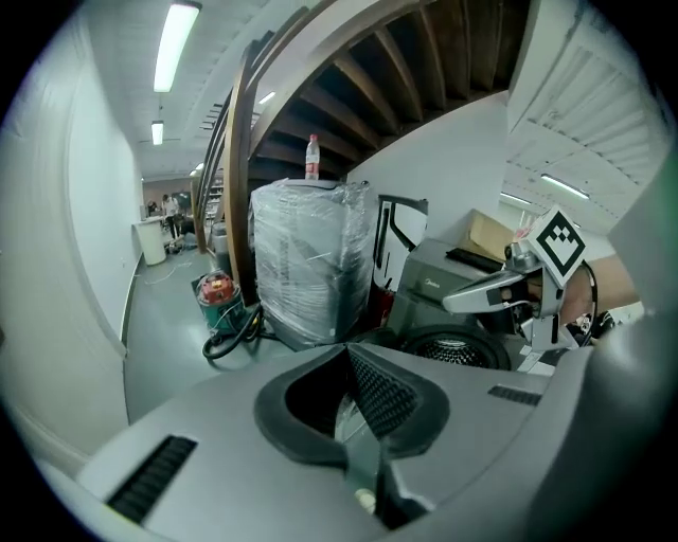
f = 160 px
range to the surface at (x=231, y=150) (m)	0.839
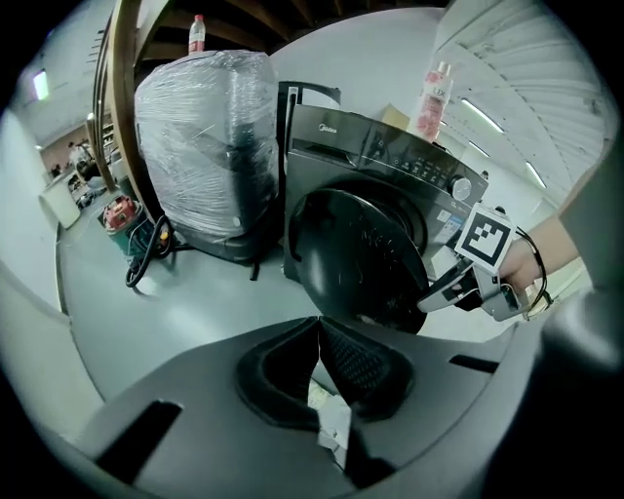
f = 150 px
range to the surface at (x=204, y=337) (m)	0.587
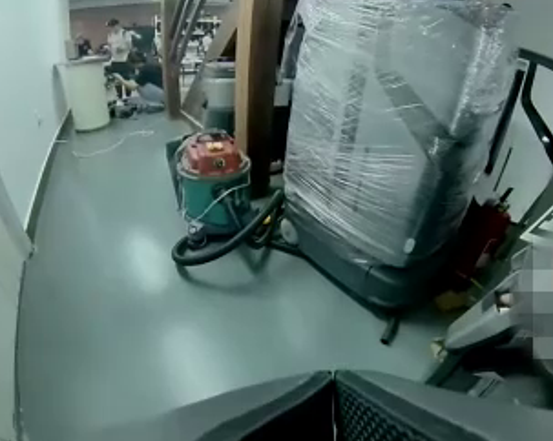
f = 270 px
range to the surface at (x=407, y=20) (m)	0.573
